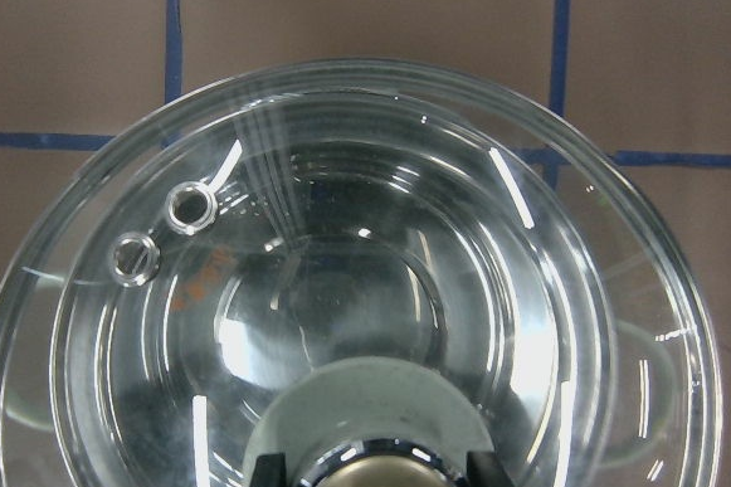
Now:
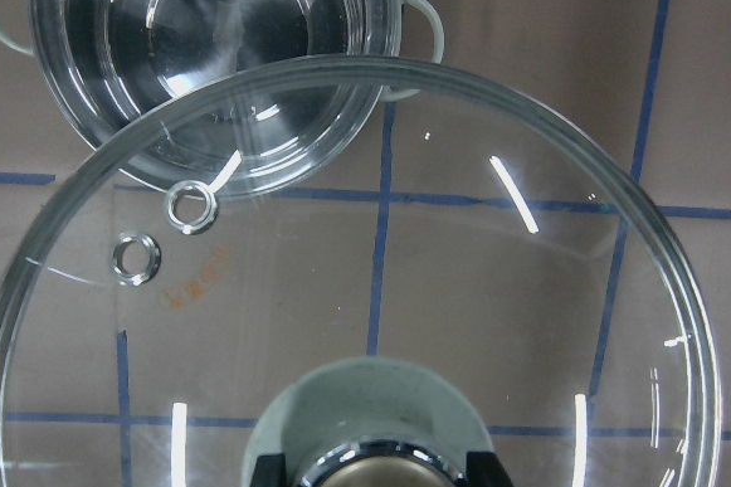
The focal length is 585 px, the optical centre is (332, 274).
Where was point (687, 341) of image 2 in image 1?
moved
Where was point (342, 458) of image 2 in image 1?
moved
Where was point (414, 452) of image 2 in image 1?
moved
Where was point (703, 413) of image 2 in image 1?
moved
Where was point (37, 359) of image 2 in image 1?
out of view
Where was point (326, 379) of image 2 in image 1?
moved
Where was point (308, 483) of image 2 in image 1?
moved
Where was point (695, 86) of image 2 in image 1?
out of view
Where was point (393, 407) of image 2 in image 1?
moved
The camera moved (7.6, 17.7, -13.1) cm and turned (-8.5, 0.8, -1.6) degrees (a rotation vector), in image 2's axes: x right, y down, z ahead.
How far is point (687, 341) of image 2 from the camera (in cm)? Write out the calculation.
Same point in image 1: it moved, so can't triangulate
Depth ~ 20.2 cm
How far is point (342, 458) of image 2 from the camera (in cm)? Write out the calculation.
Same point in image 1: it moved, so can't triangulate
Depth ~ 13.6 cm
